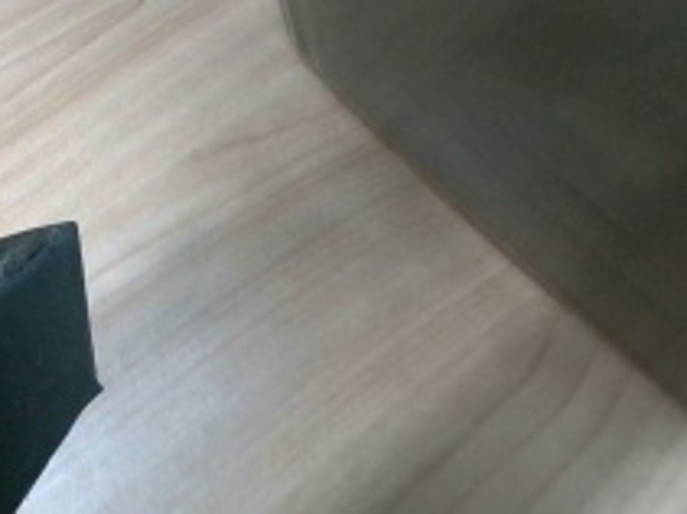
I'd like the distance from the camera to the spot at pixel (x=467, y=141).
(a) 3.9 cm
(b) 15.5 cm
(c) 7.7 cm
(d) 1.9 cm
(b)
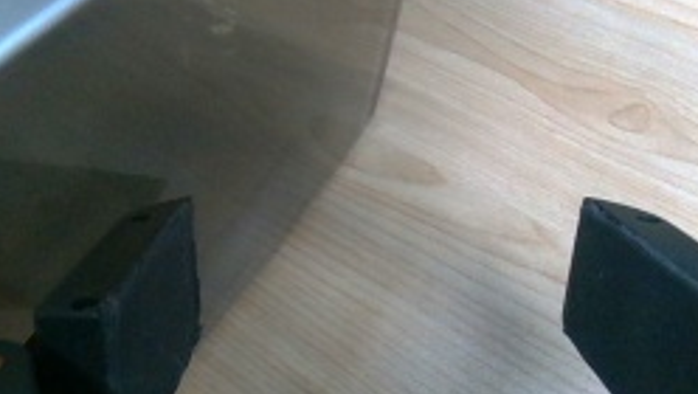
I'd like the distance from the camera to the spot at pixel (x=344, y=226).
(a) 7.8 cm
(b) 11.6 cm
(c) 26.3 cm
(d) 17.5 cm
(d)
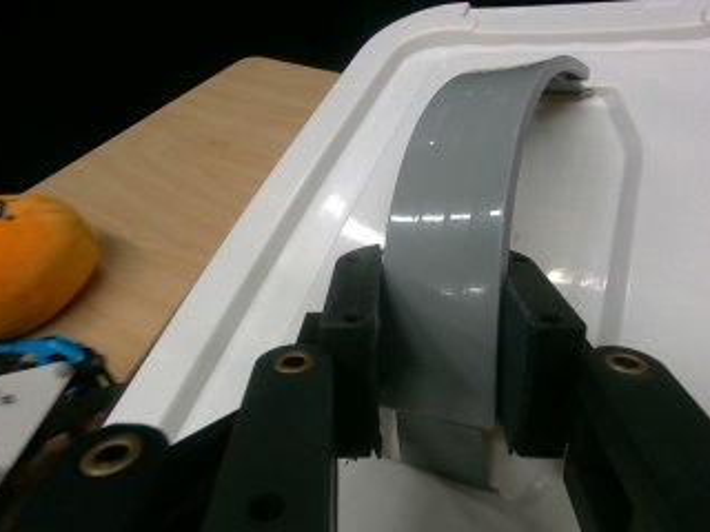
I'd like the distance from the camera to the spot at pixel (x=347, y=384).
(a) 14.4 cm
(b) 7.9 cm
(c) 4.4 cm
(b)
